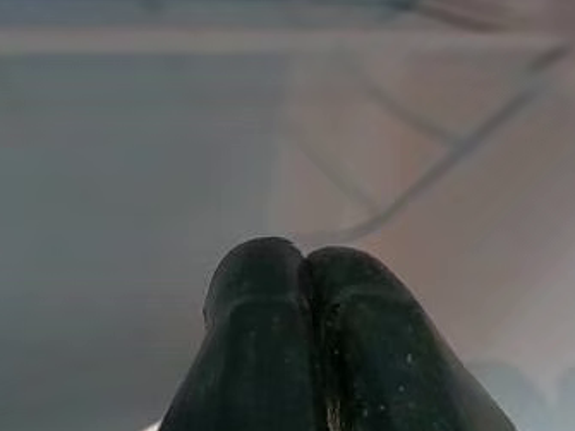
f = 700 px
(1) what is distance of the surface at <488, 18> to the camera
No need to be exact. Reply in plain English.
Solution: In this image, the depth of the surface at <488, 18> is roughly 26 centimeters.
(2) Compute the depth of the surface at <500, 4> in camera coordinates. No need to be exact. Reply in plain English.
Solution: Relative to the camera, the surface at <500, 4> sits at a depth of 25 centimeters.
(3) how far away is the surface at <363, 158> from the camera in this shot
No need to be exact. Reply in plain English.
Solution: Measured from the camera, the surface at <363, 158> is 31 centimeters away.
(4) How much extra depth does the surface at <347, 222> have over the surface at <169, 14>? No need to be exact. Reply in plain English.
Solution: Compared with the surface at <169, 14>, the surface at <347, 222> is farther from the lens by 7 centimeters.
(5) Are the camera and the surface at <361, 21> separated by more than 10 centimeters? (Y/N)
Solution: Y.
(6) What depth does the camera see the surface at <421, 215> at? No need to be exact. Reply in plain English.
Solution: The surface at <421, 215> has a depth from the camera of 30 centimeters.
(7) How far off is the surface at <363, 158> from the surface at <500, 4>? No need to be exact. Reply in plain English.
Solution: Taking depth into account, the surface at <500, 4> and the surface at <363, 158> are 9 centimeters apart.
